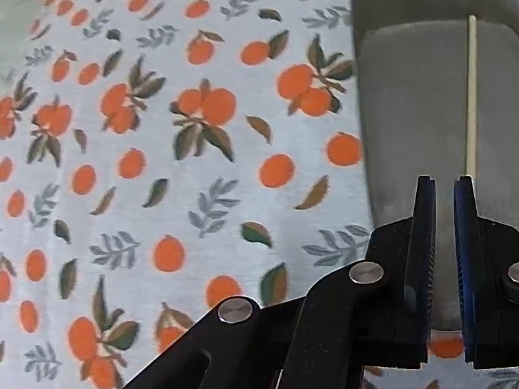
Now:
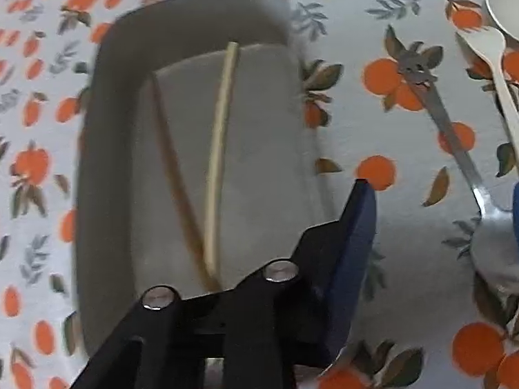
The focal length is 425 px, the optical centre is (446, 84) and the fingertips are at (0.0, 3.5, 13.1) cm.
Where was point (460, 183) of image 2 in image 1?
out of view
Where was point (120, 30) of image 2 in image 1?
out of view
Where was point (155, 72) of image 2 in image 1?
[375, 31]
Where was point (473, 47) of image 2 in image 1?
out of view
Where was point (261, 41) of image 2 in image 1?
[484, 18]
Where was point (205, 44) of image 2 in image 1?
[433, 12]
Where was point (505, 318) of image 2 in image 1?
out of view
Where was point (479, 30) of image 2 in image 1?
out of view
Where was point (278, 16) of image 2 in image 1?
out of view
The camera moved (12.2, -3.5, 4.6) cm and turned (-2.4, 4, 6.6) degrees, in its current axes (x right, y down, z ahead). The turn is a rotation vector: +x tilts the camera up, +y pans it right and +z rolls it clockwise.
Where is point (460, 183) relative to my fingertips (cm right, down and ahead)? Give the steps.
Match in image 1: out of view, so can't triangulate
Estimated depth ≈ 22.2 cm
Right of the camera = (x − centre x) × depth ÷ focal length = (460 − 446) × 22.2 ÷ 425 = 0.7 cm
Down from the camera = (y − centre y) × depth ÷ focal length = (183 − 84) × 22.2 ÷ 425 = 5.2 cm
Offset = (right, down, depth) − fingertips = (0.7, 5.2, 22.2) − (0.0, 3.5, 13.1) = (0.7, 1.7, 9.1) cm
Would closing now pinch that exact spot? no
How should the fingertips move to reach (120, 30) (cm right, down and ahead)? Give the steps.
Match in image 1: out of view, so can't triangulate
Estimated depth ≈ 19.9 cm
Right of the camera ≈ -19.6 cm
Down from the camera ≈ -3.3 cm
Offset = (right, down, depth) − fingertips = (-19.6, -3.3, 19.9) − (0.0, 3.5, 13.1) = (-19.6, -6.8, 6.8) cm
Would closing now pinch that exact spot? no
